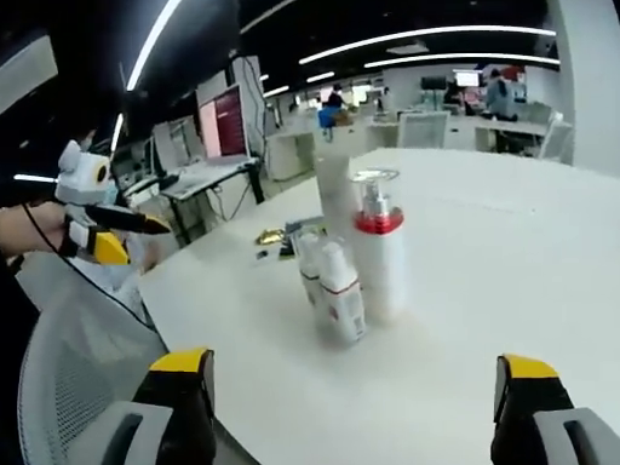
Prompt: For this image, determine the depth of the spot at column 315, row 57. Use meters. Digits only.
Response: 4.579

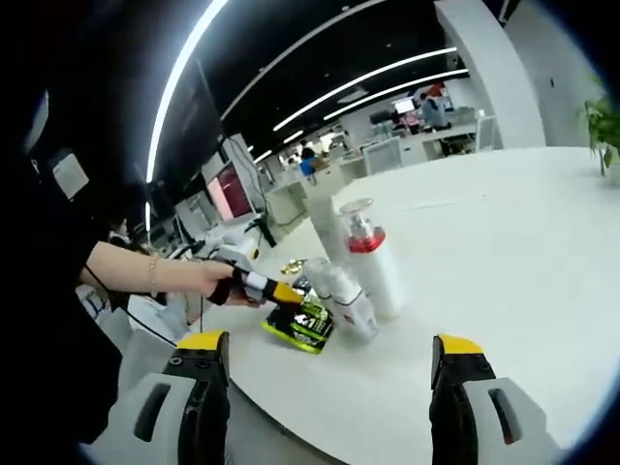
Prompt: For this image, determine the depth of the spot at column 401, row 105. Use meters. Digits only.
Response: 3.999

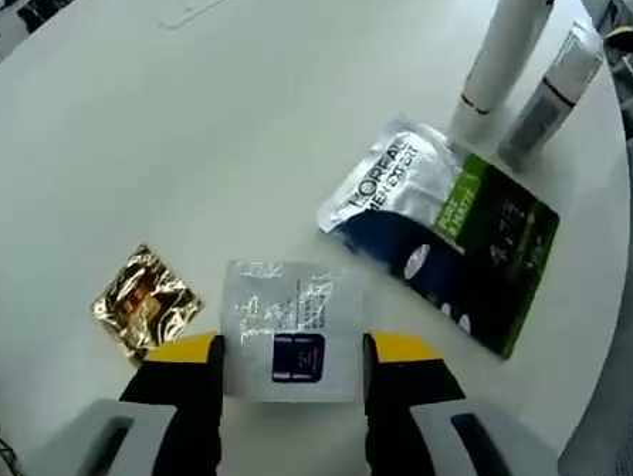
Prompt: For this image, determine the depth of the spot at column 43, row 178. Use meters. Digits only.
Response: 0.203

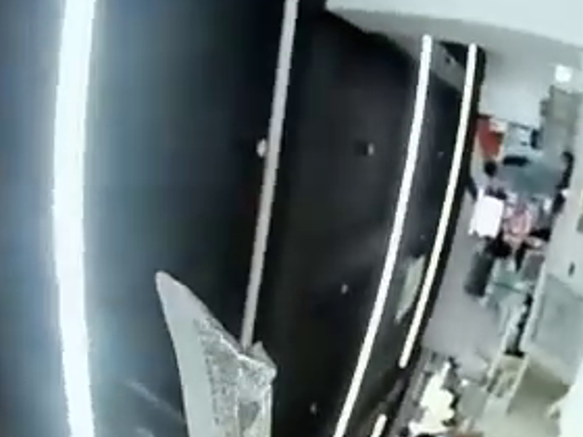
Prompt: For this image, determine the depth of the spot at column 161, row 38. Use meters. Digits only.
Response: 2.078

